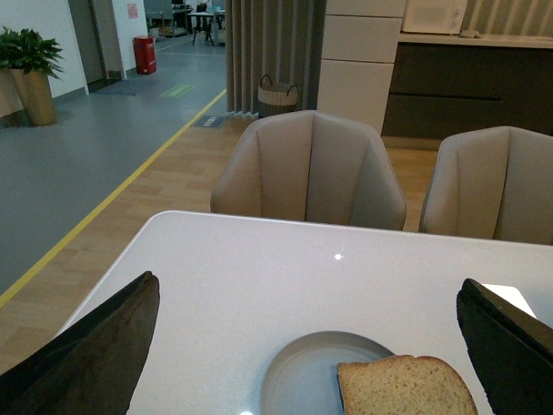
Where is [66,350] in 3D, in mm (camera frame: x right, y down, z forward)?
(-40, 27, 68)

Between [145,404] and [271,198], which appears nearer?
[145,404]

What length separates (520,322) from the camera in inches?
3.12

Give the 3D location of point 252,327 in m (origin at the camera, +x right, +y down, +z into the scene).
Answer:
(-0.036, 0.179, 0.541)

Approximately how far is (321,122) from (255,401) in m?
0.664

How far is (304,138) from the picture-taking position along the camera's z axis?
2.991 feet

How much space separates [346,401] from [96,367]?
401mm

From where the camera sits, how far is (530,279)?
664 mm

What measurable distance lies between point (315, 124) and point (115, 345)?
2.873 ft

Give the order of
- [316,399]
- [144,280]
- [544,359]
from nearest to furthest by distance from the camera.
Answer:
1. [544,359]
2. [144,280]
3. [316,399]

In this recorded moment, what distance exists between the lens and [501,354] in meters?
0.082

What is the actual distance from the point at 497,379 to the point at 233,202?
83.0 centimetres

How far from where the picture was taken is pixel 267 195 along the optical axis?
948mm

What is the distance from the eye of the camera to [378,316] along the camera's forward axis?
0.564 metres

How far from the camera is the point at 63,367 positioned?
0.064 meters

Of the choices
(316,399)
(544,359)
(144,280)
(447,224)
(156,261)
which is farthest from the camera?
(447,224)

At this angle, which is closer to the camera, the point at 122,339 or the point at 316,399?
the point at 122,339

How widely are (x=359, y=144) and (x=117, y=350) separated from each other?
862 millimetres

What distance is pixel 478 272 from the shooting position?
680 millimetres

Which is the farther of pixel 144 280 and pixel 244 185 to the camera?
pixel 244 185

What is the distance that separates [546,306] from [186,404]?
1.921 feet

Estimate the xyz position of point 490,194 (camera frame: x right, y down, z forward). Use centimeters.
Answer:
(52.4, -3.2, 88.5)

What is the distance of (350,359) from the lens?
1.550 ft
